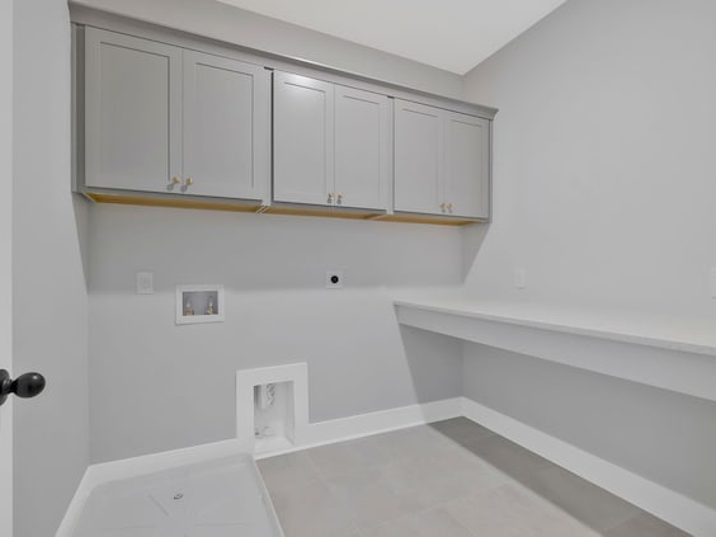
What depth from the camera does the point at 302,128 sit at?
1.97m

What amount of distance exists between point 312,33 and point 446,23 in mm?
844

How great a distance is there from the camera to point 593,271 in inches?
77.9

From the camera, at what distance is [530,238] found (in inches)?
91.7

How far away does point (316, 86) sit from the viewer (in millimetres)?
1999

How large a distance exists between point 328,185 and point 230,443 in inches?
62.2

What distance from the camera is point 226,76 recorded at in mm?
1788

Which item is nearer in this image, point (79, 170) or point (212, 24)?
point (79, 170)

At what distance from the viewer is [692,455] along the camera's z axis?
5.21 feet

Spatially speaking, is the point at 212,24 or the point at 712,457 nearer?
the point at 712,457

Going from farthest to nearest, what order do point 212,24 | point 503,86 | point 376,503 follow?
point 503,86 → point 212,24 → point 376,503

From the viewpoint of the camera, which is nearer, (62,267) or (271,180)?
(62,267)

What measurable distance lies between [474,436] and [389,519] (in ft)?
3.40

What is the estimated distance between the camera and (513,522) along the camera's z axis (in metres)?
1.60

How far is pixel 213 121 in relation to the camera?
5.80 feet

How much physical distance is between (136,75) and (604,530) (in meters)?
2.86

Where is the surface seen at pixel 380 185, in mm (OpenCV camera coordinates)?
(131, -501, 2195)

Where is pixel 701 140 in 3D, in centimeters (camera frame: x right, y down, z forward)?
(145, -54, 158)

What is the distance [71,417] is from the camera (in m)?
1.50

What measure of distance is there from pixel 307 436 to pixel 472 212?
1.83m

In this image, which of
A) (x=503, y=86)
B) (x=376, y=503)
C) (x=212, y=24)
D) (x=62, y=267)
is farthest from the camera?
(x=503, y=86)

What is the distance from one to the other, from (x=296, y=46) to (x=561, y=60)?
5.24 feet

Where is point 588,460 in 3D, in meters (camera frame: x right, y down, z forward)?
(1.22, 1.02, 1.96)
